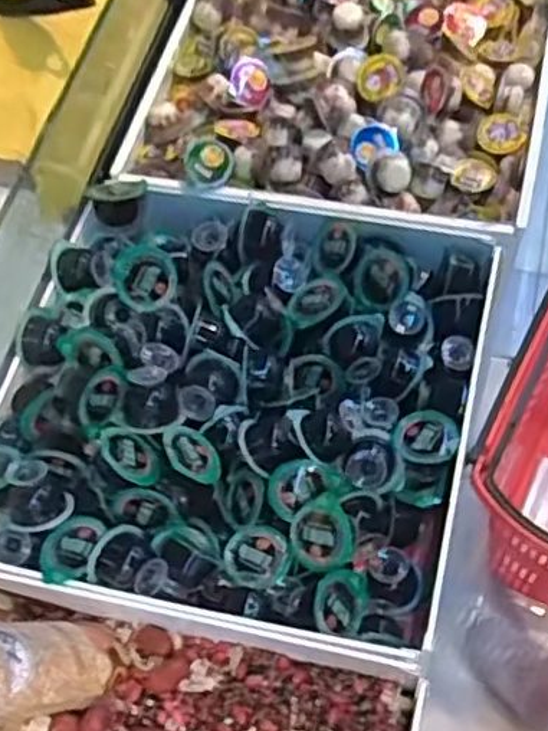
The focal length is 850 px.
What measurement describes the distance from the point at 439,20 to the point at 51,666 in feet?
2.59

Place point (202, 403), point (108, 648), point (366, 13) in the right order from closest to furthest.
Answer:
point (108, 648), point (202, 403), point (366, 13)

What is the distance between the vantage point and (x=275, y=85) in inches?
36.47

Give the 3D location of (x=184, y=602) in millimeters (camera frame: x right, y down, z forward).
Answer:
(-70, 188, 651)

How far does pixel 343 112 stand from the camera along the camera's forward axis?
89.9cm

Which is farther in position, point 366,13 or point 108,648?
point 366,13

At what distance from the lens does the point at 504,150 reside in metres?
0.89

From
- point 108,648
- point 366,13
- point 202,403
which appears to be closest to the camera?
point 108,648

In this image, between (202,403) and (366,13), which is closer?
(202,403)

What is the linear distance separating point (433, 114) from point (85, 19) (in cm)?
35.9

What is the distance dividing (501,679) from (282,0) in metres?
1.03

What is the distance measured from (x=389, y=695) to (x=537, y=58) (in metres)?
0.69

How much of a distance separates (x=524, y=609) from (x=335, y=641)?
1002mm

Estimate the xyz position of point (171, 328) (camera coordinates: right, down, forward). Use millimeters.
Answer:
(-92, -30, 785)

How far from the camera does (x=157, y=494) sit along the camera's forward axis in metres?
0.70

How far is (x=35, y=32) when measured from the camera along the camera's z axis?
2.811 ft

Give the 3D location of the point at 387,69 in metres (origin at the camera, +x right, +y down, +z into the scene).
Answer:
(0.119, -0.300, 0.920)

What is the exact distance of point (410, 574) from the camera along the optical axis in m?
0.70

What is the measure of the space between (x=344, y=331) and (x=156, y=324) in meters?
0.17

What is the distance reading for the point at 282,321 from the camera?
79.3cm

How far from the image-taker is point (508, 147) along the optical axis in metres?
0.89

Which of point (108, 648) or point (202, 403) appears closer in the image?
point (108, 648)

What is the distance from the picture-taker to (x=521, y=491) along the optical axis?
4.931 ft
